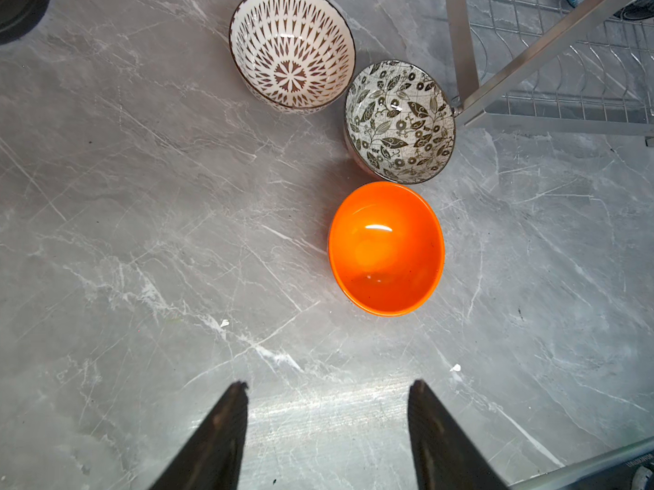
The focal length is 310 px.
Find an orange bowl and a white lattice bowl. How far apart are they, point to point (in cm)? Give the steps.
Orange bowl: at (385, 249), depth ≈ 31.3 cm
White lattice bowl: at (290, 45), depth ≈ 31.8 cm
Offset in the image plane ≈ 21.8 cm
Depth offset = 31.8 - 31.3 = 0.5 cm
Distance = sqrt(offset in the image plane^2 + depth offset^2) = sqrt(21.8^2 + 0.5^2) = 21.8 cm
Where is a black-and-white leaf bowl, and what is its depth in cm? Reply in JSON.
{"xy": [401, 121], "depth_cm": 34.4}
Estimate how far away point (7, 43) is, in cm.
26.9
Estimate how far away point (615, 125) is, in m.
0.36
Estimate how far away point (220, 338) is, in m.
0.28
